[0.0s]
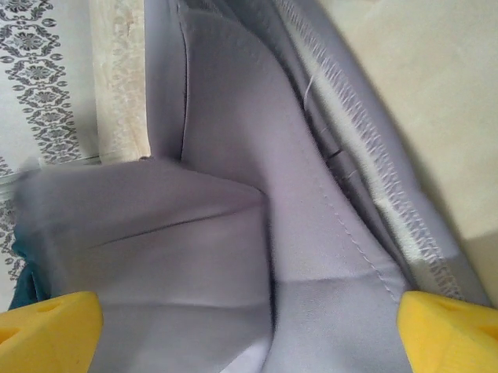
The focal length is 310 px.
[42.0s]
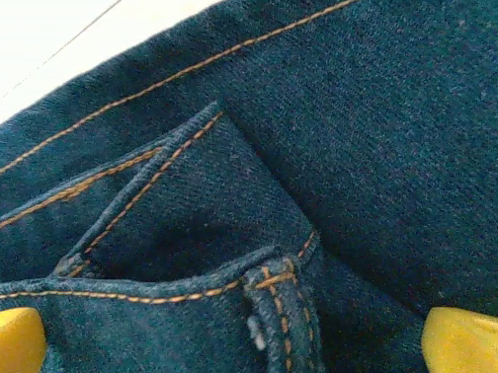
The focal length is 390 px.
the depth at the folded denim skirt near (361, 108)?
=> The depth is 0.110 meters.
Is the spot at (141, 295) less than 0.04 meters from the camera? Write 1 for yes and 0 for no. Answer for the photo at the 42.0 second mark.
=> 0
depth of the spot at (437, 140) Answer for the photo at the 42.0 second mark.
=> I'd say 0.106 meters.
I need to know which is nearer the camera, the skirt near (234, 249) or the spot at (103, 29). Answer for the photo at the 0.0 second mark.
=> The skirt near (234, 249) is closest.
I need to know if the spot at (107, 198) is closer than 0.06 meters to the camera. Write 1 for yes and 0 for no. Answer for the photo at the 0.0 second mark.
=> 0
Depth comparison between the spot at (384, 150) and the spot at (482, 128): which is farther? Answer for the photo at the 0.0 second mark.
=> The spot at (384, 150) is more distant.
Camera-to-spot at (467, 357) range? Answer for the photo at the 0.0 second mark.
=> That's 0.067 meters.
